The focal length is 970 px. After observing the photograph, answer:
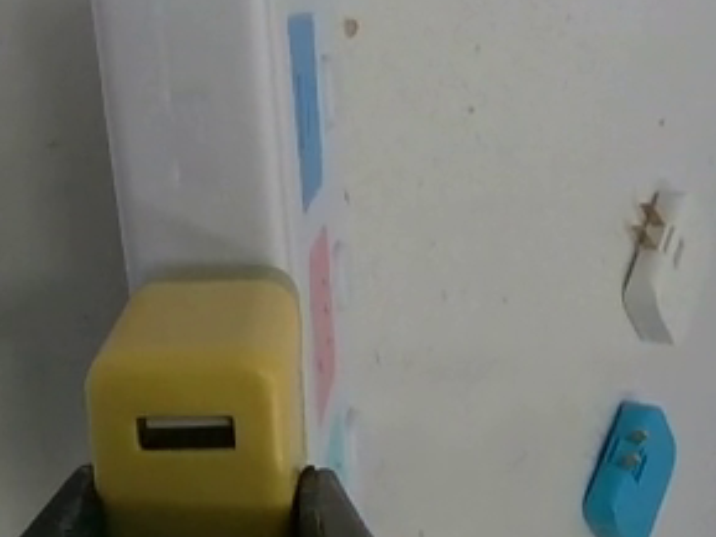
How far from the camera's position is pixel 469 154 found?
33.5cm

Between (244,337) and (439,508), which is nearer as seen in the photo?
(244,337)

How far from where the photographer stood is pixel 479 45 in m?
0.33

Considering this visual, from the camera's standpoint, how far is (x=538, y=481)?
1.343 feet

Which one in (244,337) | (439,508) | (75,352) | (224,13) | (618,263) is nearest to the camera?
(244,337)

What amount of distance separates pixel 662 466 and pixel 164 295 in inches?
15.47

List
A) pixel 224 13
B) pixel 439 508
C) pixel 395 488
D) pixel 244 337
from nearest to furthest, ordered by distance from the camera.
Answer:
pixel 244 337 < pixel 224 13 < pixel 395 488 < pixel 439 508

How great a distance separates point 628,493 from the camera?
45.4 centimetres

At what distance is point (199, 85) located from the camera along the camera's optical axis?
155mm

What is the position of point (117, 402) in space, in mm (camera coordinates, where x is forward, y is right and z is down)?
(123, -31, 17)

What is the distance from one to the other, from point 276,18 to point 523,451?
0.901ft

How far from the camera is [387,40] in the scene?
290mm

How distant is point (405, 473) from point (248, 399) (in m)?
0.21

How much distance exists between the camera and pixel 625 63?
43.2 cm

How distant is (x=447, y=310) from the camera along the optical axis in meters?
0.33

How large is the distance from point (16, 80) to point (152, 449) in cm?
9.9

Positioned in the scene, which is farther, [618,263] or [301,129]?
[618,263]

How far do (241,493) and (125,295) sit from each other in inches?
4.04

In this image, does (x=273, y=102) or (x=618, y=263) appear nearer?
(x=273, y=102)

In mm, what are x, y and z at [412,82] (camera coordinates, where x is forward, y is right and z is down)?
(303, 16, -57)

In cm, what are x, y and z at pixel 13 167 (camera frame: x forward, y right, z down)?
(19.1, -7.0, -2.1)

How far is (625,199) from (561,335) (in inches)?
3.10

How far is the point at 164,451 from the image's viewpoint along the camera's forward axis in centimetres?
12.4
